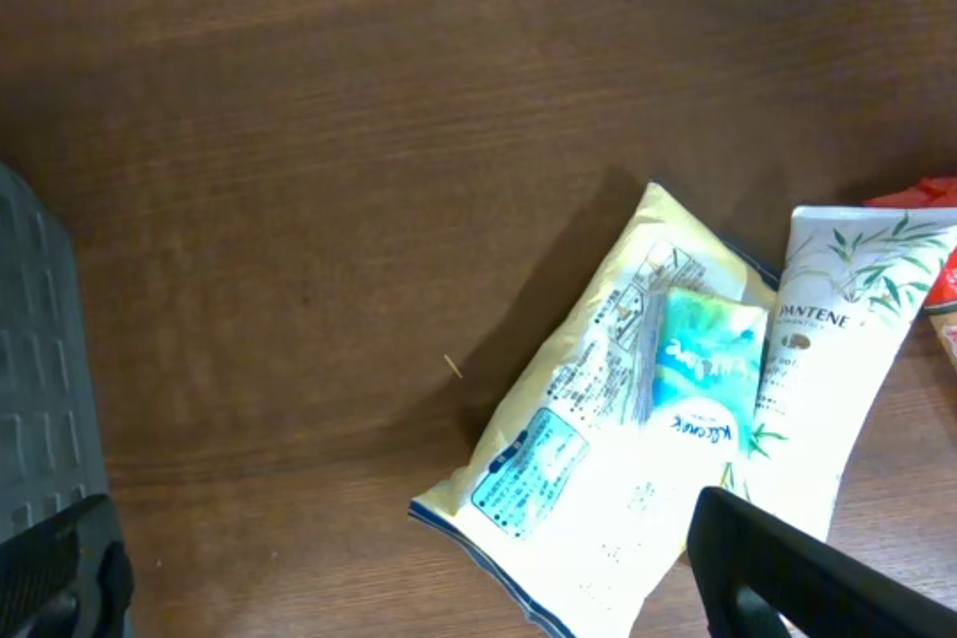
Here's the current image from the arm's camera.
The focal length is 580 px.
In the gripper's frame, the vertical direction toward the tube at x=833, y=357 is down.
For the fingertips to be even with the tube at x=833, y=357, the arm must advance 6.7 inches.
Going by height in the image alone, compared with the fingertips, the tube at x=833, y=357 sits higher.
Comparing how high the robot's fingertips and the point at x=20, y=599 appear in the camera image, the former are higher.
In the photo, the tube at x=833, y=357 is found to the right of the gripper.
